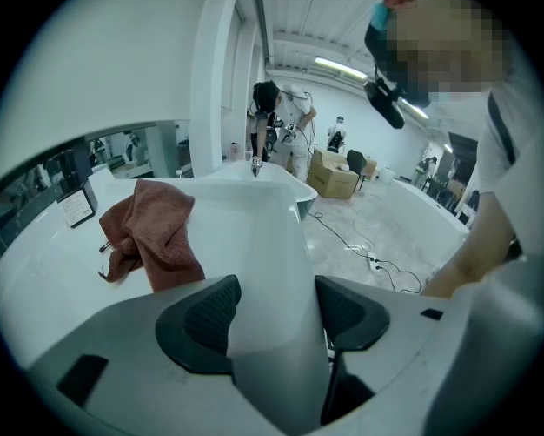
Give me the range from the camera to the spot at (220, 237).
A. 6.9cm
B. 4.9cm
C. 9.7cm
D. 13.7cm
D
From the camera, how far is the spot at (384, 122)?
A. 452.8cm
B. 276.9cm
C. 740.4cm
B
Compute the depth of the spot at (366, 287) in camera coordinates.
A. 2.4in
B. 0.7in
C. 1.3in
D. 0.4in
A
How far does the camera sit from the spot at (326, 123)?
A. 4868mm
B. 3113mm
B
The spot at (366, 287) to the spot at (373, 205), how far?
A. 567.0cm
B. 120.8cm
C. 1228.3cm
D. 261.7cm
D
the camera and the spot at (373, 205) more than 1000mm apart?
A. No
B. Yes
B
